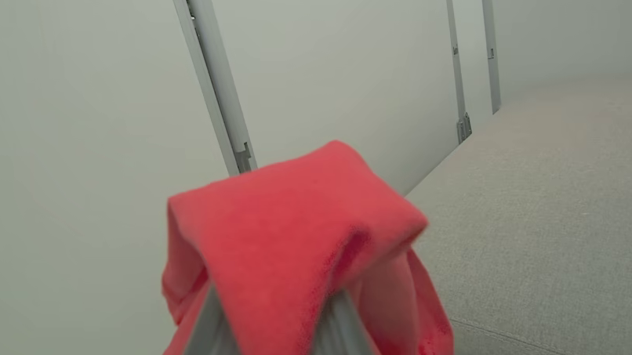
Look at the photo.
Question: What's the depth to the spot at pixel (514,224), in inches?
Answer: about 21.7 inches

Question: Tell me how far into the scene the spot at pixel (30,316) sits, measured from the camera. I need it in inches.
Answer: about 19.8 inches

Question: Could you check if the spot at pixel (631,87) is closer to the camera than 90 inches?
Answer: yep

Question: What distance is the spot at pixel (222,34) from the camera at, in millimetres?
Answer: about 710 millimetres

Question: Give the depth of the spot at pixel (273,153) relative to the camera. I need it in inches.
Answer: about 33.0 inches

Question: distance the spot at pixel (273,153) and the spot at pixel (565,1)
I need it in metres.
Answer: about 0.969 metres

